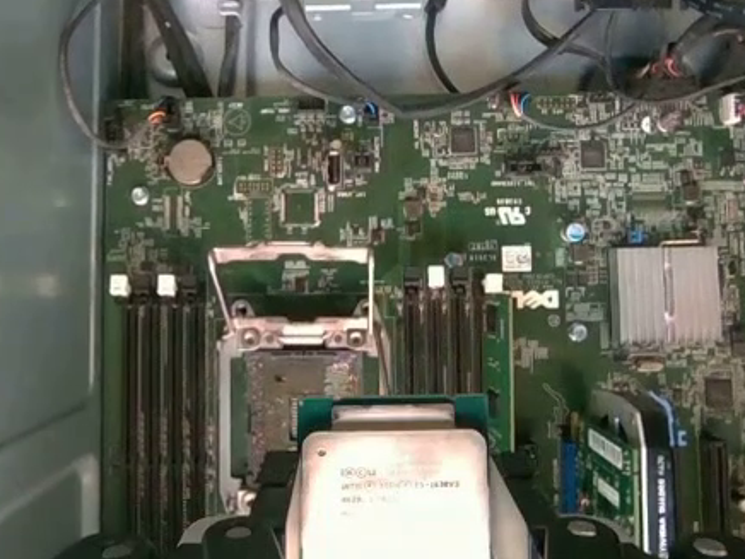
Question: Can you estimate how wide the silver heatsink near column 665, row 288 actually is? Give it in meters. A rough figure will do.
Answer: 0.05 m

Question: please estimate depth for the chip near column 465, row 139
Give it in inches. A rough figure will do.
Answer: 12 in

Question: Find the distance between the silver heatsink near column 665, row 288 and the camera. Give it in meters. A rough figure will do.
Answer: 0.29 m

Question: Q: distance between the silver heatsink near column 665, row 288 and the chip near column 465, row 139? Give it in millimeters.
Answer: 107 mm

